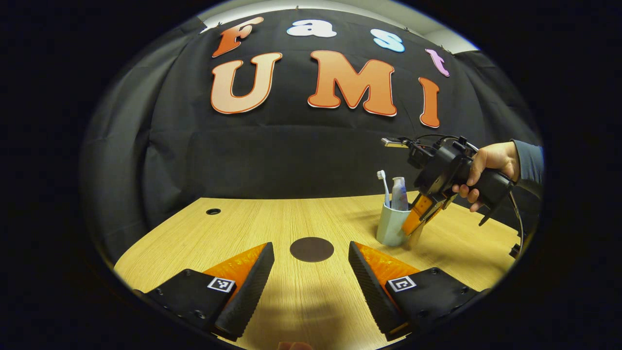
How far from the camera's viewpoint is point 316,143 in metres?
0.58

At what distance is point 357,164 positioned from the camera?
0.62 meters

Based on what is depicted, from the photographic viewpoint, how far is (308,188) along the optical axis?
640 mm

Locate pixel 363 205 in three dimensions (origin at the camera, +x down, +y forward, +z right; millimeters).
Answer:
(117, 580, 205)

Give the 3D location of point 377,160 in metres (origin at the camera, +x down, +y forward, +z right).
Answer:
(-0.091, 0.623, 0.288)

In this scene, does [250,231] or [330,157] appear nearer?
[250,231]

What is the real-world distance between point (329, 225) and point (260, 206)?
27.5cm

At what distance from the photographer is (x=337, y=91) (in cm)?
50.3

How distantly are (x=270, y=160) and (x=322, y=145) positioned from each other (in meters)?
0.21

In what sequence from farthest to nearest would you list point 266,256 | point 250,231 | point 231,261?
point 250,231 → point 266,256 → point 231,261

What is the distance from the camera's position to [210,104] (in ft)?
1.56

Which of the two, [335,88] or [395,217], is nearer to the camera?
[395,217]

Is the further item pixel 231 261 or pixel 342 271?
pixel 342 271

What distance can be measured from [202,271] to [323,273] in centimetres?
23.9

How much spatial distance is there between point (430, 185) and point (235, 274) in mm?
272

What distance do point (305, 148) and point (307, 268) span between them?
0.46 metres

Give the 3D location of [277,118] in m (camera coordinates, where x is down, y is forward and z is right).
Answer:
(-0.256, 0.531, -0.126)

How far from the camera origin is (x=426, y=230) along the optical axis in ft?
1.16

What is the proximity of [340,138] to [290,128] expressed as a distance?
19.7cm

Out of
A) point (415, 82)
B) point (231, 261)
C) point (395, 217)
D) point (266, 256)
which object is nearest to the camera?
point (231, 261)

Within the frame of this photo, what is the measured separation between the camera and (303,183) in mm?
632

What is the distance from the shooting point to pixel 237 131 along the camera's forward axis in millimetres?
532

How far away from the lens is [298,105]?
0.52 m
